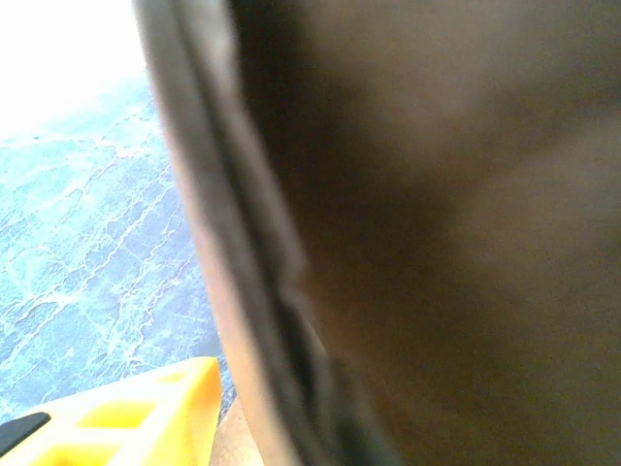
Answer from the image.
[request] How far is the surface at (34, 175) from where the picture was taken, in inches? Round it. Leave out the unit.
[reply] 8
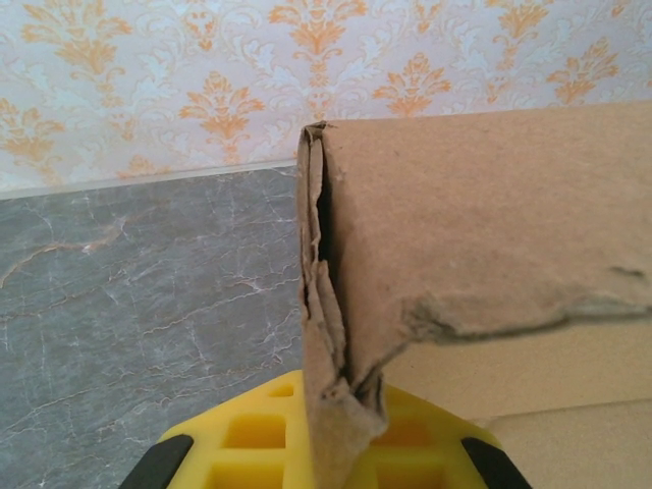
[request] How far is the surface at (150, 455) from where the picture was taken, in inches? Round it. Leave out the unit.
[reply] 2
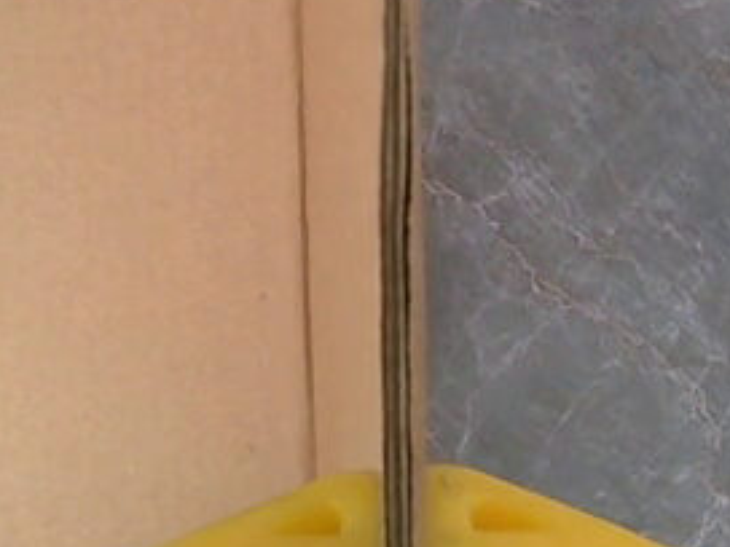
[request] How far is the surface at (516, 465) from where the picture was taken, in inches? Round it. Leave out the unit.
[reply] 13
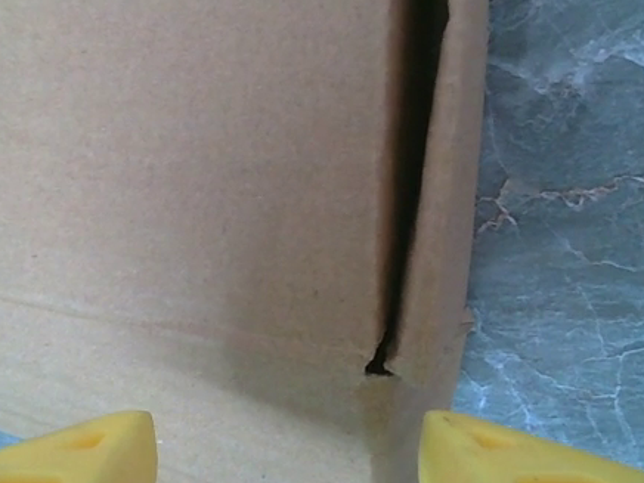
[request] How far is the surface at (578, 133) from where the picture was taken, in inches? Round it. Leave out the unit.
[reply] 5
